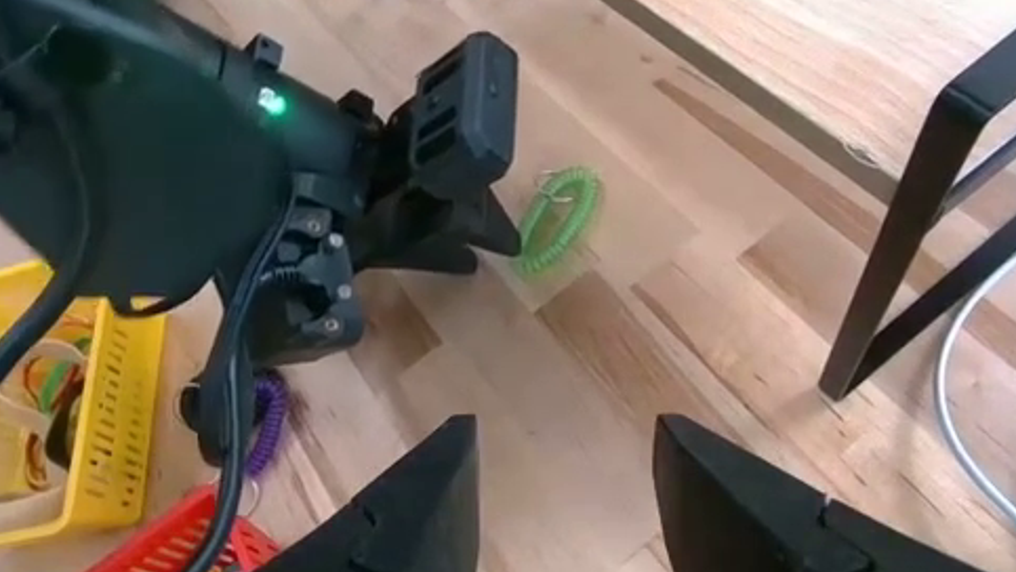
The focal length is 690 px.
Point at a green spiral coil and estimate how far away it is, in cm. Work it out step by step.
Pixel: (573, 186)
Opposite edges: (523, 273), (587, 169)
Size in the image = sqrt((587 - 523)^2 + (273 - 169)^2) = 122 px
True size: about 6.7 cm
Distance = focal length * true size / size in the image = 690 * 6.7 / 122 = 37.9 cm
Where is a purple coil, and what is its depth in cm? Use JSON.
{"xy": [274, 394], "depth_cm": 34.7}
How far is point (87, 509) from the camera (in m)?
0.308
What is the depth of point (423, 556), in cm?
6.4
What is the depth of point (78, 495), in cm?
30.4
